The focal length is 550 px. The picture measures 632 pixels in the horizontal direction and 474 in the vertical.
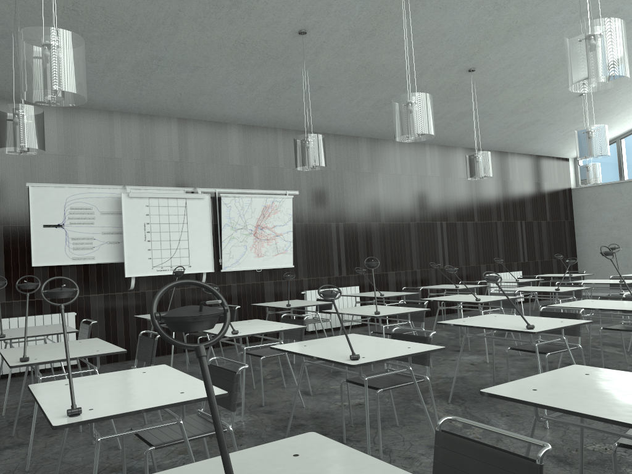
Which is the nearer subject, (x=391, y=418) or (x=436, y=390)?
(x=391, y=418)

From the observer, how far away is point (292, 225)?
27.5 feet

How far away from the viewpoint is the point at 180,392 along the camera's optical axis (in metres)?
2.44

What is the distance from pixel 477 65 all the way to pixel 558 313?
471cm

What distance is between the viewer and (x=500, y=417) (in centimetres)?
397

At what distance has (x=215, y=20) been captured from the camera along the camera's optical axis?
19.6 ft

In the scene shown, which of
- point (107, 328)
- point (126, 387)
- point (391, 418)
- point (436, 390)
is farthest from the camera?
point (107, 328)

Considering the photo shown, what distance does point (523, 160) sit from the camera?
12.0 metres

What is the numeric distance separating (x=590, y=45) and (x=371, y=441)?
2890 millimetres

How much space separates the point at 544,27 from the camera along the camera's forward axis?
7.46 m

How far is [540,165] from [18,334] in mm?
10995

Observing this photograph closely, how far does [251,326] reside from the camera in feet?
15.4

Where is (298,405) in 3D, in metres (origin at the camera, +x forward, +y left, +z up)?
(4.57, 0.15, -1.40)

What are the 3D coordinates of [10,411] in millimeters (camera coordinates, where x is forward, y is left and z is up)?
(4829, 2698, -1538)

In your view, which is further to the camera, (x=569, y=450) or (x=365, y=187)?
(x=365, y=187)

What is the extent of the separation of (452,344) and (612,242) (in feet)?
23.5

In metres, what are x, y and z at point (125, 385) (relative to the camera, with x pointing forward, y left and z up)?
(2.65, 0.92, -0.72)

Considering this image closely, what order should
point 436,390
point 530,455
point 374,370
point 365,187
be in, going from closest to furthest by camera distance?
point 530,455 → point 436,390 → point 374,370 → point 365,187

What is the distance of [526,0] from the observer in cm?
681

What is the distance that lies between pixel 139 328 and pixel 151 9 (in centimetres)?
389

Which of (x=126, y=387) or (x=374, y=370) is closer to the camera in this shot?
(x=126, y=387)

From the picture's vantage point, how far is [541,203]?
40.2 ft

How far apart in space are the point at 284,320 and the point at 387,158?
5.38m
